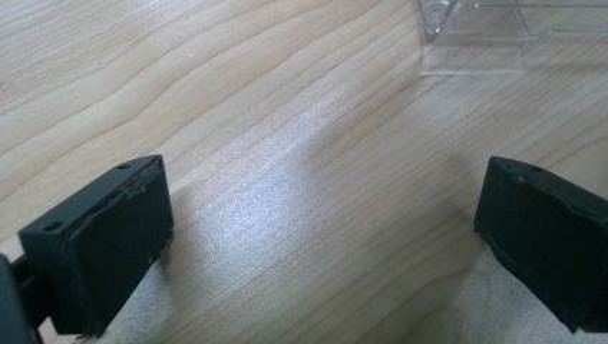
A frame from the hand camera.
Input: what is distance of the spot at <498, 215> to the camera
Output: ~3 inches
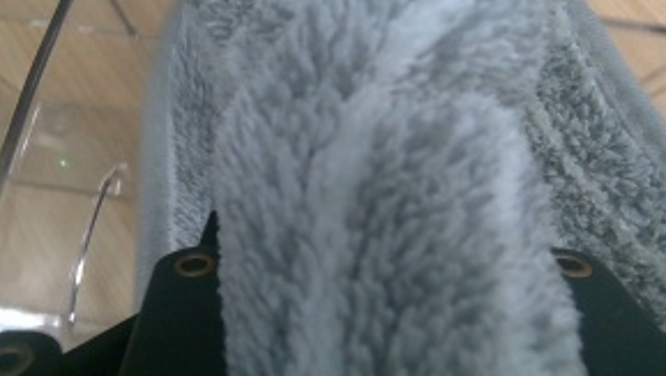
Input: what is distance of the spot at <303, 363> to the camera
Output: ~2 inches
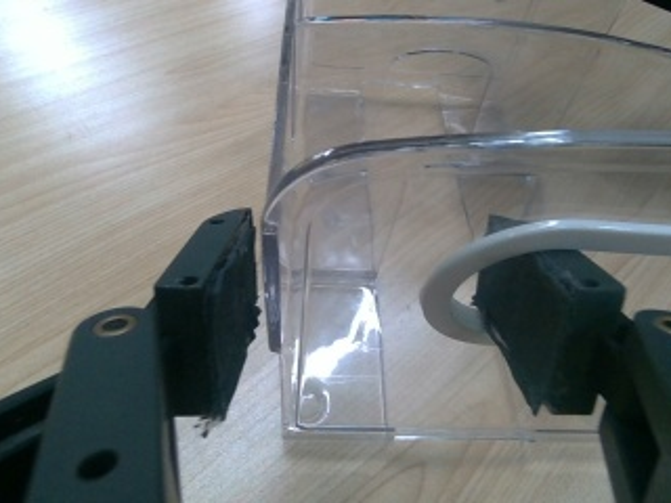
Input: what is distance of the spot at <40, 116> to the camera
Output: ~11 inches
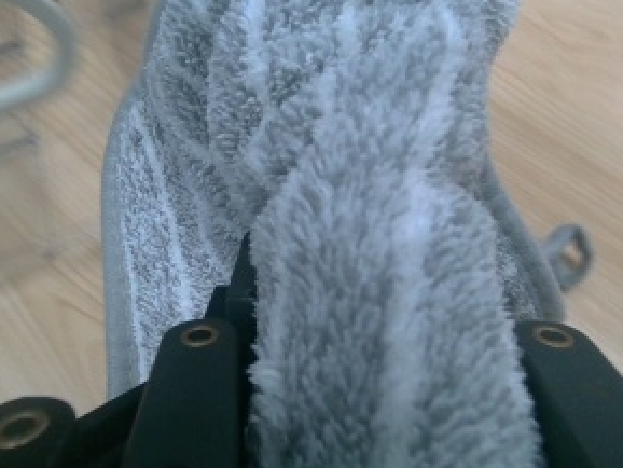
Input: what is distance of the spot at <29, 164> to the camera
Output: ~10 inches
